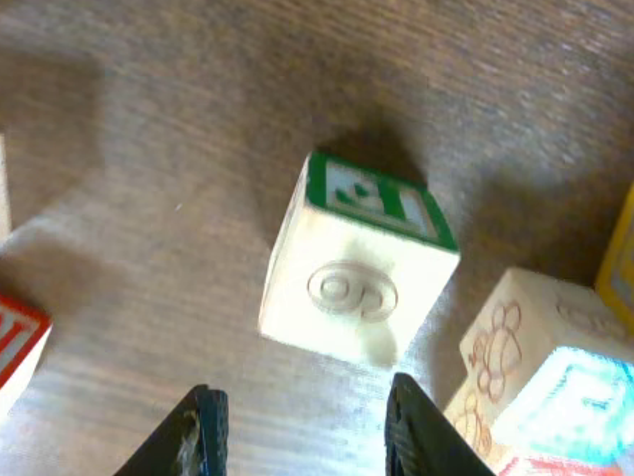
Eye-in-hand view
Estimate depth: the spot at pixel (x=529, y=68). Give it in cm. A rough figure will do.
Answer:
10 cm
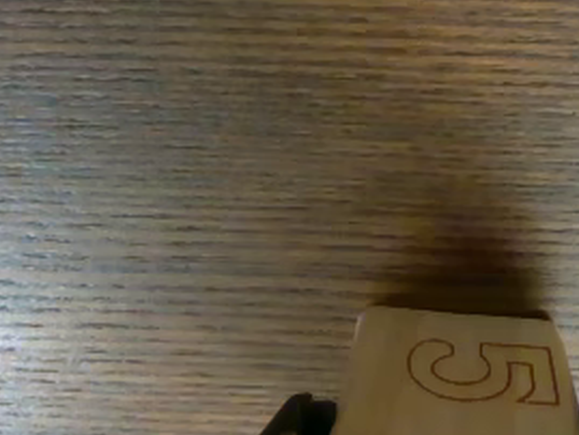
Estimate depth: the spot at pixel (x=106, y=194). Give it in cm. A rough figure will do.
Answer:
11 cm
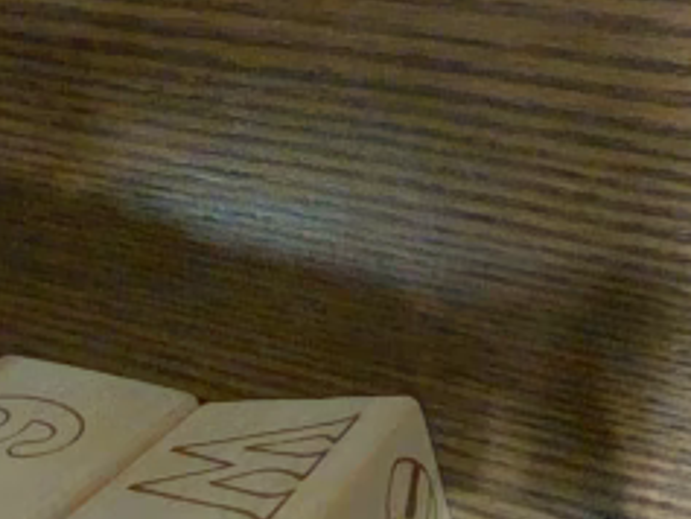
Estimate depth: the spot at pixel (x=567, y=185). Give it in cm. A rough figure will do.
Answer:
9 cm
